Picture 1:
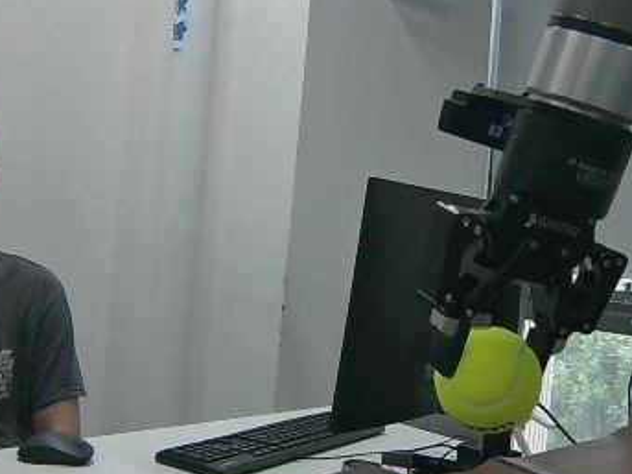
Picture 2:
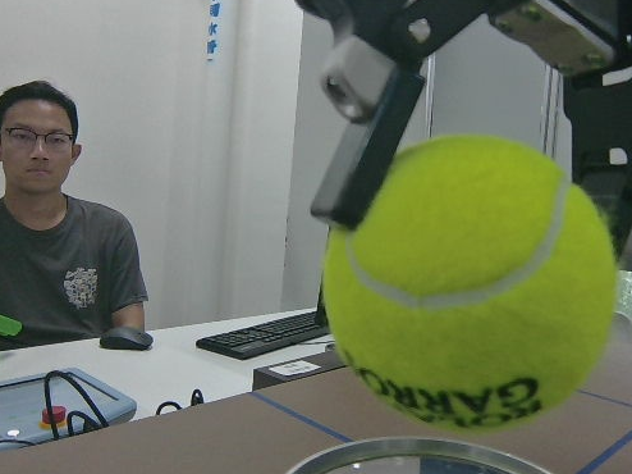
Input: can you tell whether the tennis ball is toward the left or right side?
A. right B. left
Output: A
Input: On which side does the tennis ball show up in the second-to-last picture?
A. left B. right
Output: B
